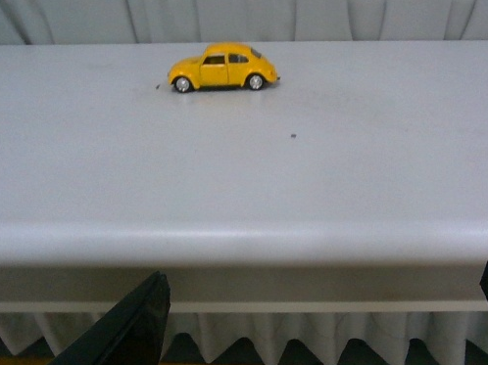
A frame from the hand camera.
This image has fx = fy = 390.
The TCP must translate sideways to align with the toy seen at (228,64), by 6.3 cm left.
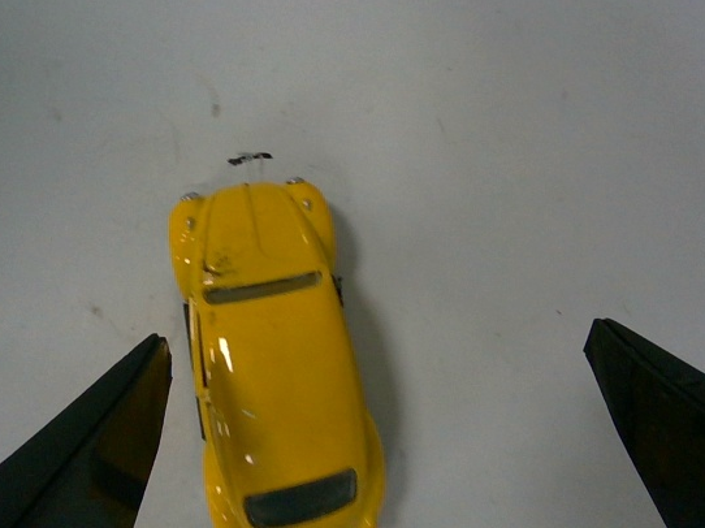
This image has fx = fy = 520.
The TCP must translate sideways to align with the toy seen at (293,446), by 1.3 cm left.
